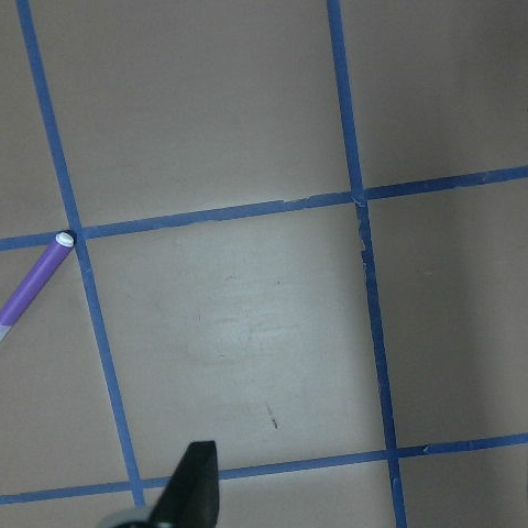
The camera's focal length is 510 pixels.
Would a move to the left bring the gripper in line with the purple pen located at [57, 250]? yes
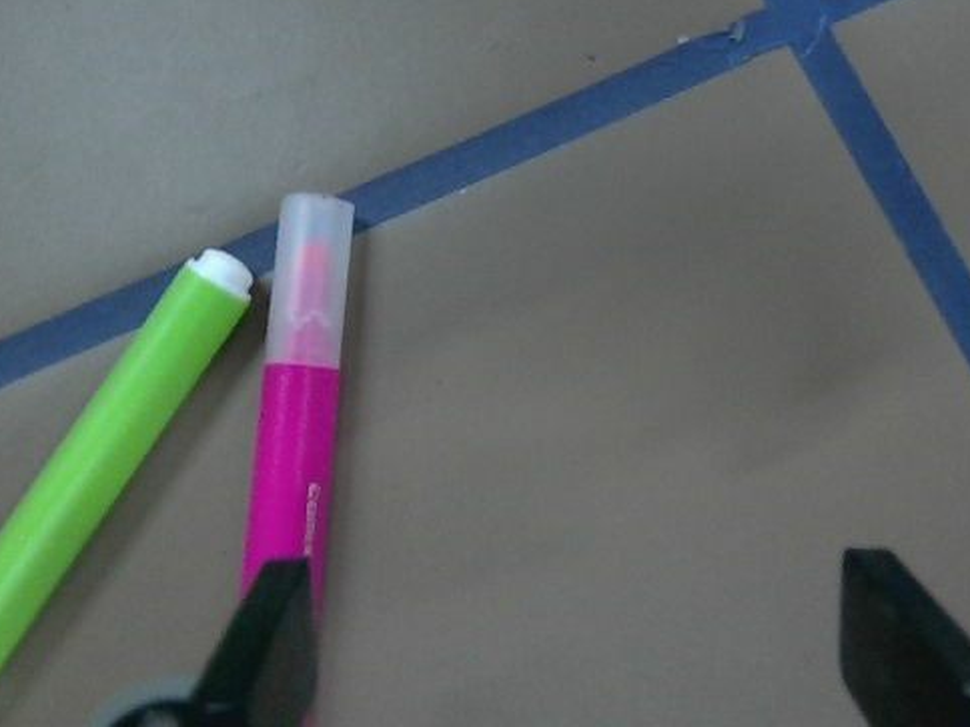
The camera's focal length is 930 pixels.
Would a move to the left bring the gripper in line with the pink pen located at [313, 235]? yes
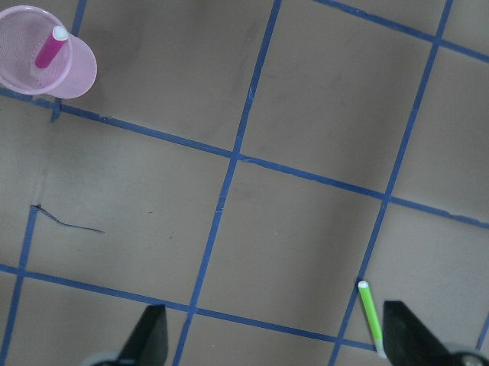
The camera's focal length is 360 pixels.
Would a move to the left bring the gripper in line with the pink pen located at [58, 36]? yes
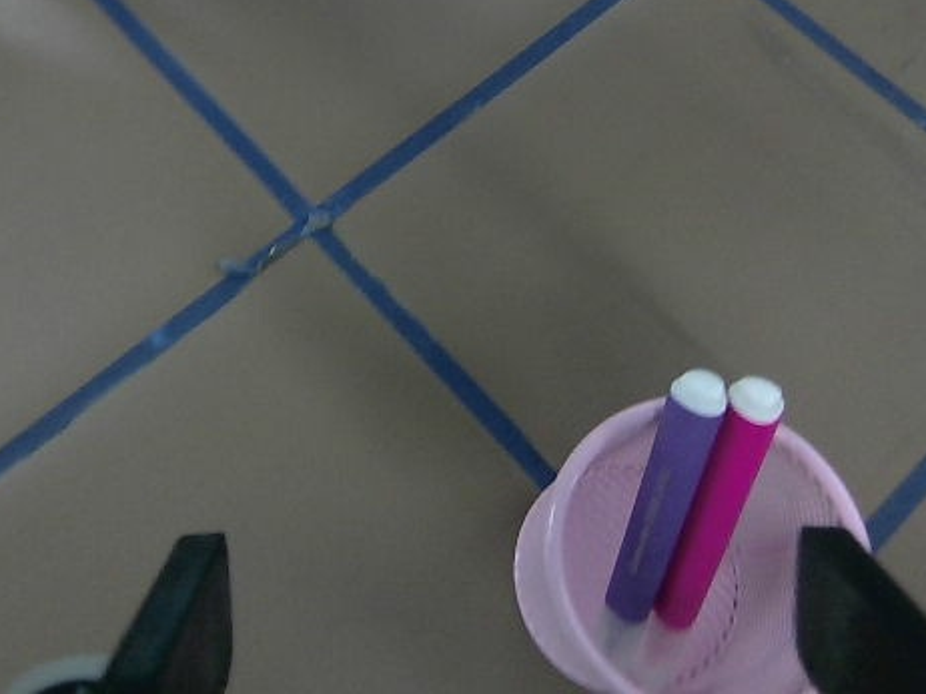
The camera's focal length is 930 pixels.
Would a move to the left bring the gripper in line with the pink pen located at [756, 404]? no
